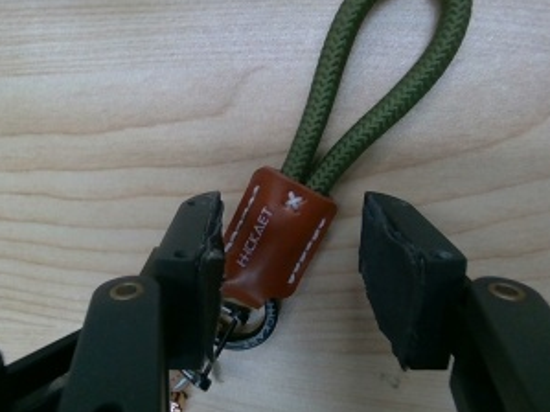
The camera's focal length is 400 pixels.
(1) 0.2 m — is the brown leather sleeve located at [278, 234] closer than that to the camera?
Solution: yes
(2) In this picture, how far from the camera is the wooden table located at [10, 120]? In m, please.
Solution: 0.128
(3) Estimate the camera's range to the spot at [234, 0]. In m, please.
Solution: 0.112
